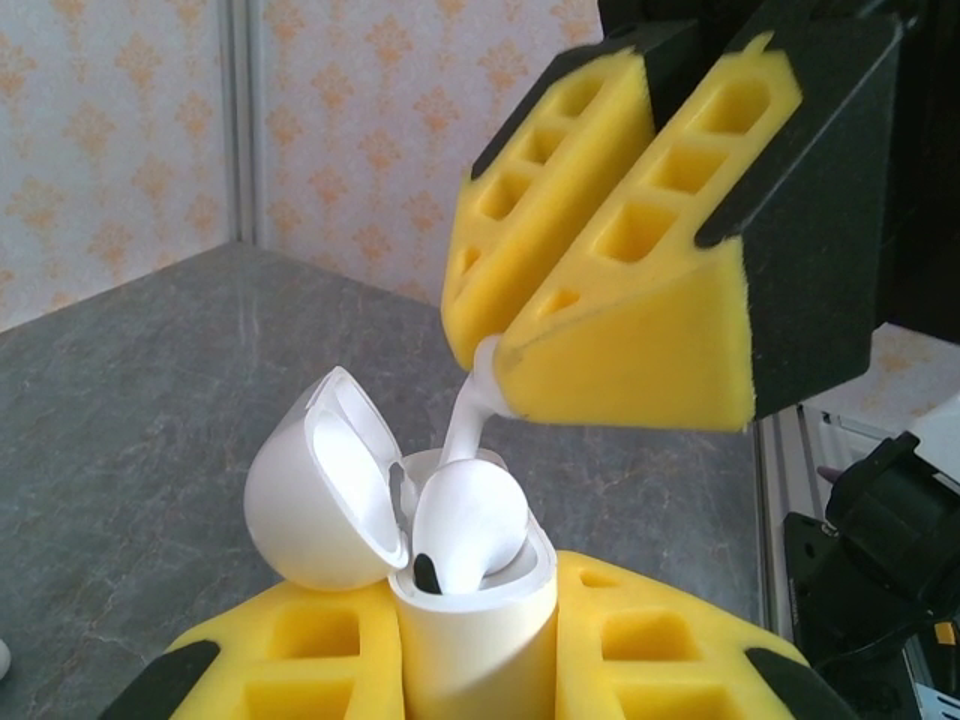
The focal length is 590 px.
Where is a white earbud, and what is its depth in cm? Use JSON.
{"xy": [471, 516], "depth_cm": 7.3}
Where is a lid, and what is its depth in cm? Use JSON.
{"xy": [318, 506], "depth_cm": 6.2}
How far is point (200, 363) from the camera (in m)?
0.565
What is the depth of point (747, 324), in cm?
8.2
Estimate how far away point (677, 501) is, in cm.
51.2
